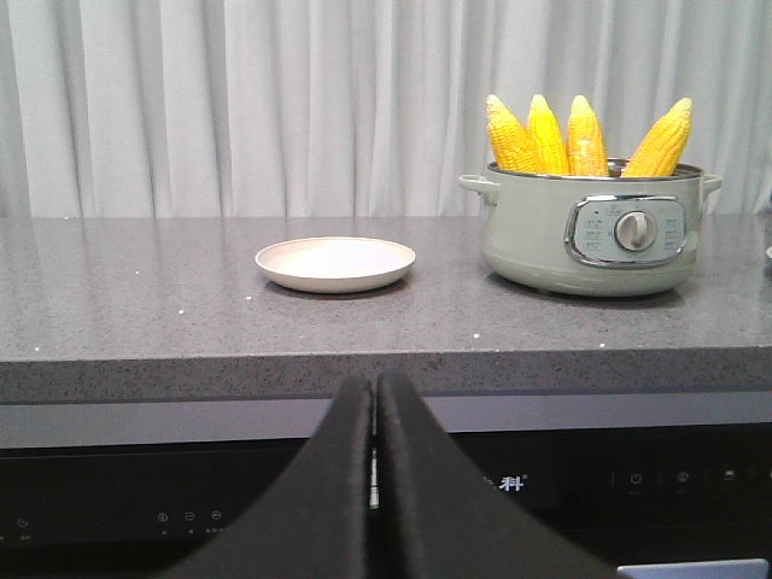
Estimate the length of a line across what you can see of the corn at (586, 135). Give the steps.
Physical span ≈ 4.2 cm
Edge pixels: (568, 138), (602, 134)
Span in the image = √((602 − 568)² + (138 − 134)²) = 34 px
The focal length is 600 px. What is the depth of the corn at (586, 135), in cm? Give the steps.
Distance = focal length × physical span ÷ span in the image = 600 × 4.2 ÷ 34 = 74.1 cm
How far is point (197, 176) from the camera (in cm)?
109.7
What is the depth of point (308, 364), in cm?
51.8
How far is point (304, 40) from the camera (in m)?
1.046
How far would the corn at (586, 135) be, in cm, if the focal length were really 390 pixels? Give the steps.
Distance = focal length × physical span ÷ span in the image = 390 × 4.2 ÷ 34 = 48.2 cm
